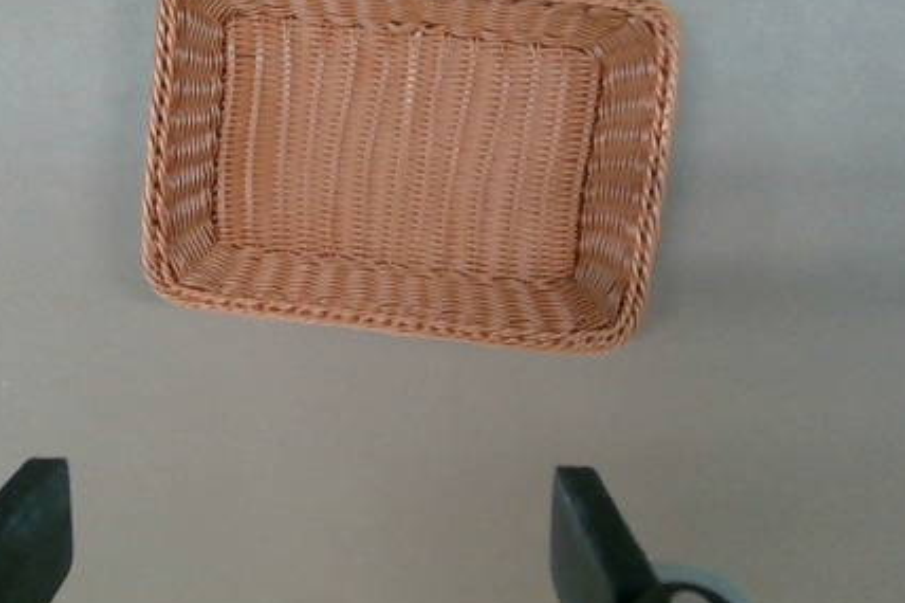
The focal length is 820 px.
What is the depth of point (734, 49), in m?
0.590
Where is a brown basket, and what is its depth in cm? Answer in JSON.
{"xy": [411, 149], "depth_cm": 60.3}
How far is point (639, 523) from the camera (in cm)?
62.3
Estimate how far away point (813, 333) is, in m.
0.608
